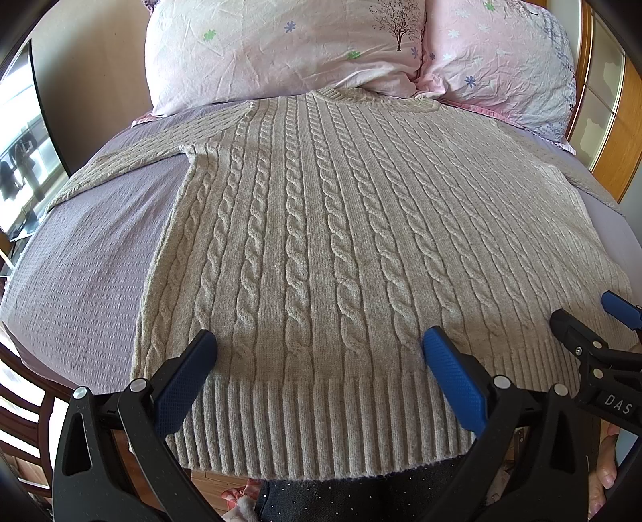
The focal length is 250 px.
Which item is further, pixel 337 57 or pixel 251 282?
pixel 337 57

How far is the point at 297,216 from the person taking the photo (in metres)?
0.159

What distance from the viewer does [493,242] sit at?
145mm

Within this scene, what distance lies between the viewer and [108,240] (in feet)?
0.520

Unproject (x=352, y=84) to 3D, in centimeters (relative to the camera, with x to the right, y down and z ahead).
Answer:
(5.5, -29.9, 33.4)

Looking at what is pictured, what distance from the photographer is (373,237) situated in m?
0.147

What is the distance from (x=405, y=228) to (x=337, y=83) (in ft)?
1.092

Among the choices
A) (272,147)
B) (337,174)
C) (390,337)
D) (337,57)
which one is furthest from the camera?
(337,57)

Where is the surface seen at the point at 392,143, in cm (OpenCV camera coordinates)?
(7.5, -12.3, 22.6)

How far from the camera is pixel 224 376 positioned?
0.098 meters

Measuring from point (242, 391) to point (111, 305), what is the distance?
4.61 inches

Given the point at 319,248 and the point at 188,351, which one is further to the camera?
the point at 319,248

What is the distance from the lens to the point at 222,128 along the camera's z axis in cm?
25.9

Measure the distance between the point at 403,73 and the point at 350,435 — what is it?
0.487 metres

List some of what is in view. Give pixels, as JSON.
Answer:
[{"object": "bed", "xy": [80, 257]}]

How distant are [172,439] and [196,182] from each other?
0.611 ft

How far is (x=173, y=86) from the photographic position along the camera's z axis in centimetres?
30.2

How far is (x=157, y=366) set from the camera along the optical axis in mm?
96
